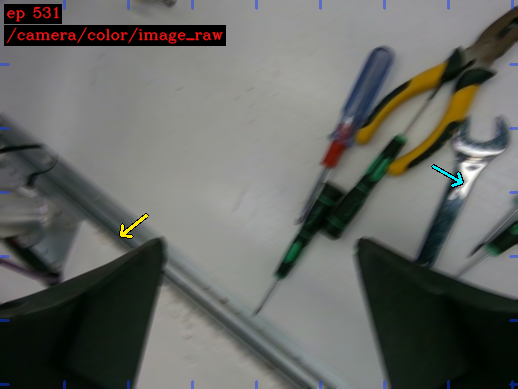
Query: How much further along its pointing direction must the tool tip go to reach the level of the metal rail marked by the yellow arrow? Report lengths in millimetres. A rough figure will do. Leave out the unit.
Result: 142
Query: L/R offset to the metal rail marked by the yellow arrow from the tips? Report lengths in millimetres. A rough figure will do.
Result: left 168
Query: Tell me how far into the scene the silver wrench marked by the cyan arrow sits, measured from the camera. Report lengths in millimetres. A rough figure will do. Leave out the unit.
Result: 233
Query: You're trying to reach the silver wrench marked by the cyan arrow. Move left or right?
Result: right
